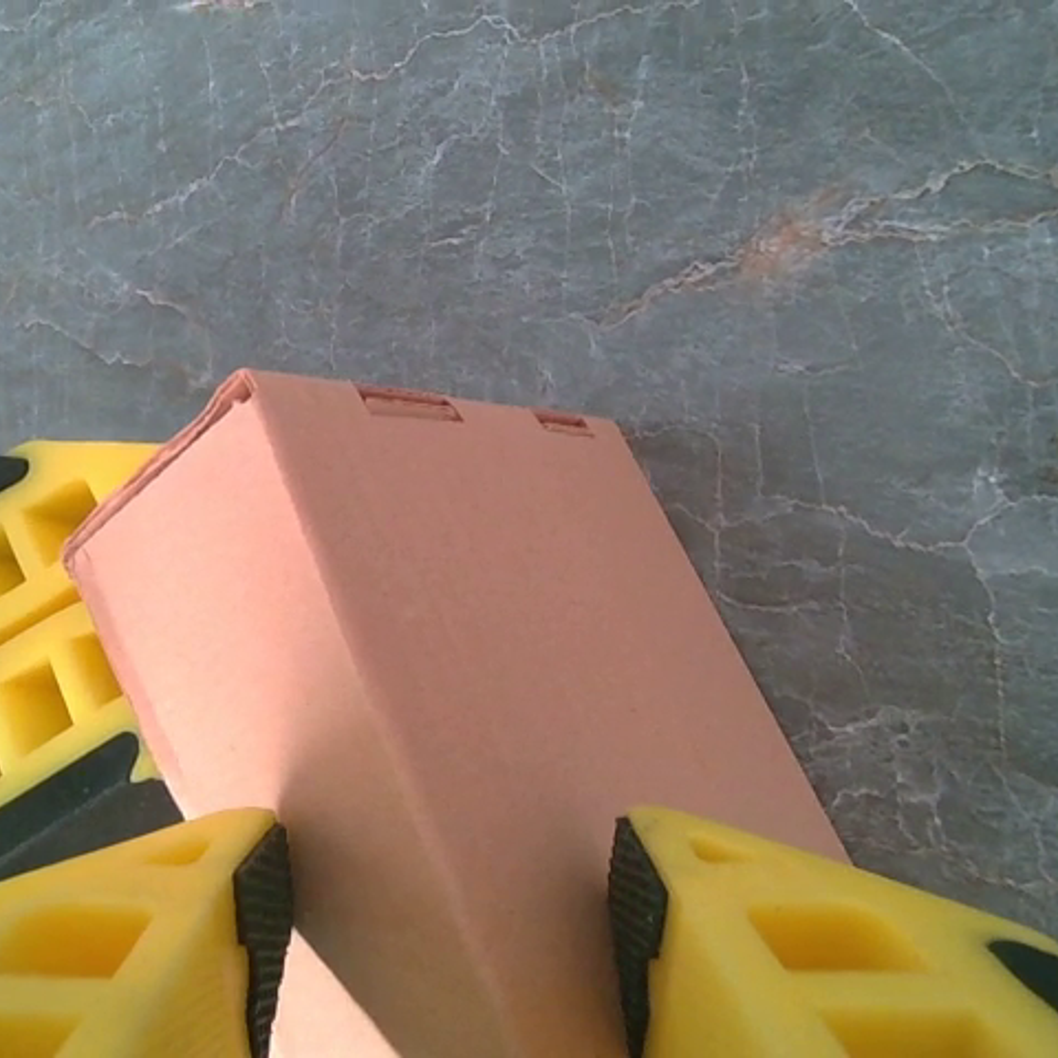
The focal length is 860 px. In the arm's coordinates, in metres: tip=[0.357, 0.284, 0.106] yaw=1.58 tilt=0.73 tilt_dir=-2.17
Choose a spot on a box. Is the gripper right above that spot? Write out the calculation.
Box: at (419, 640)
Going straight down, the gripper lands at: (451, 845)
Gap right in the image ≈ -0.002 m
Gap up in the image ≈ 0.022 m
Image right, in the arm's axes = (cos(yaw), sin(yaw)) = (cos(1.58), sin(1.58)) = (-0.009, 1.000)
Image up, in the arm's axes = (-sin(yaw), cos(yaw)) = (-1.000, -0.009)
Move = gap right · image right + gap up · image up = -0.002 · (-0.009, 1.000) + 0.022 · (-1.000, -0.009) = (-0.022, -0.002) m
Goal = tip + move = (0.357, 0.284) + (-0.022, -0.002) = (0.335, 0.282) m
Distance to move = √((-0.022)² + (-0.002)²) = 0.022 m
Lined up (within 0.02 m)? 0.022 ≥ 0.02, so no
